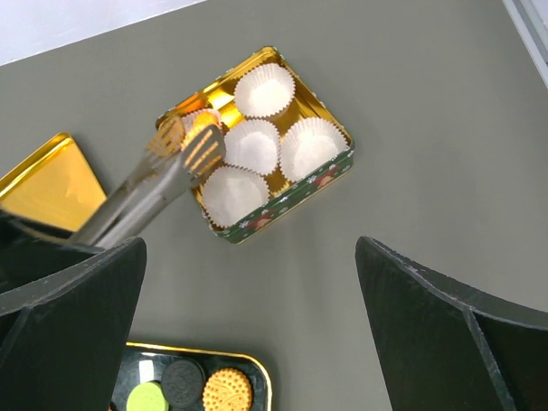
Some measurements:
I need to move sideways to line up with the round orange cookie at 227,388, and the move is 1.0 inches to the left.
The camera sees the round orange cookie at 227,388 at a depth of 13.1 inches.
